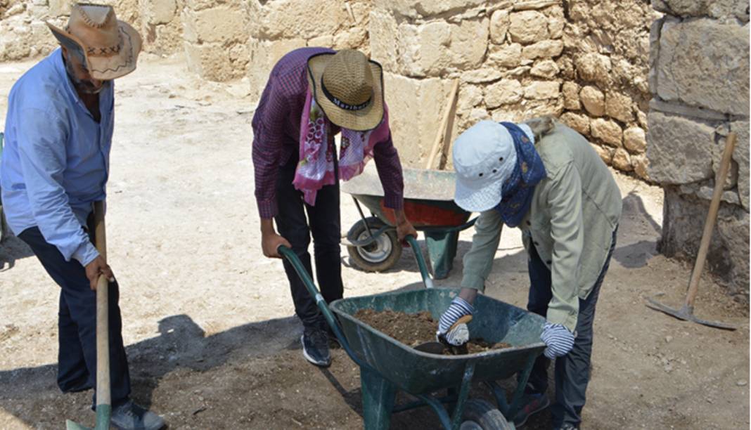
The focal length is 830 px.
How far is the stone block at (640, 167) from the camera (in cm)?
723.8
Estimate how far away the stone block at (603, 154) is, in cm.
766.0
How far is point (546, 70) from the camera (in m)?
7.641
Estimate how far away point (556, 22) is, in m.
7.527
